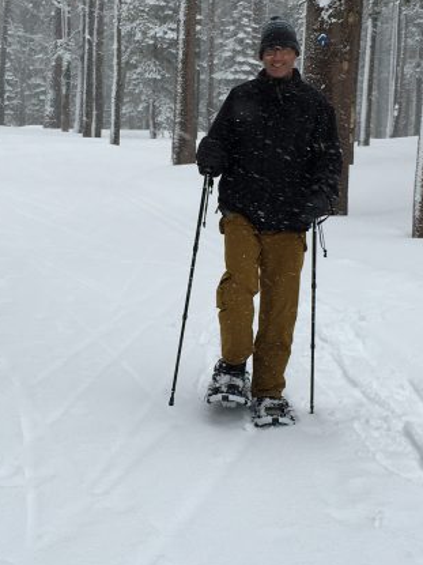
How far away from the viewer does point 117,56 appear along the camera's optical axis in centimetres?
2878

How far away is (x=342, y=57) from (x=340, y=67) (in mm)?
135

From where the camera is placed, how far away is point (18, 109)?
63.3 m

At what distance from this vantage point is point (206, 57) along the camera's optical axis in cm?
4749

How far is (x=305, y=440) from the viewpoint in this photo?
510 cm

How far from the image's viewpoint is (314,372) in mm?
6424

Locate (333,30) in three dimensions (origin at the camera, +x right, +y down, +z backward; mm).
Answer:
(1762, -3624, -12360)

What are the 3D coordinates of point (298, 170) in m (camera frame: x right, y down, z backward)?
(0.55, -0.71, -5.42)

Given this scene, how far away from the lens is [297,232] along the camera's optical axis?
5440mm

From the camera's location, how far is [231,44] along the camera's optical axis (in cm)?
4234

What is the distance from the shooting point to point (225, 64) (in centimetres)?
4261

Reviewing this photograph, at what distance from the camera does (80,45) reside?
40.4 metres

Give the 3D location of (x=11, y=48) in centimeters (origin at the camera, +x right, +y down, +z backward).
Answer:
(-1430, -1664, -6029)
